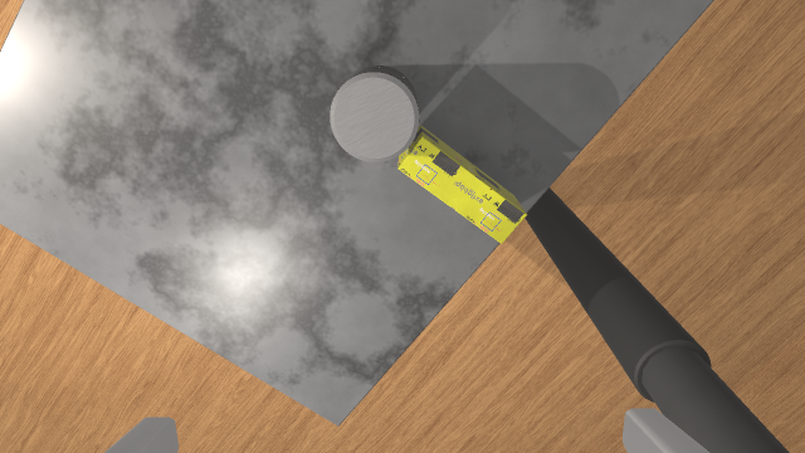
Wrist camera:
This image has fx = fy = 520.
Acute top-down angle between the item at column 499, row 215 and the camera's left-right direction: 37 deg
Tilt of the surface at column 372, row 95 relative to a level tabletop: 0 deg
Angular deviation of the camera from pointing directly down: 20 deg
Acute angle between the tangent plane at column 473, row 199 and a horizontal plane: 0 deg
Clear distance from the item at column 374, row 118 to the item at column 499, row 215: 0.3 inches
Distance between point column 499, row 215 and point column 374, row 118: 6.2 inches
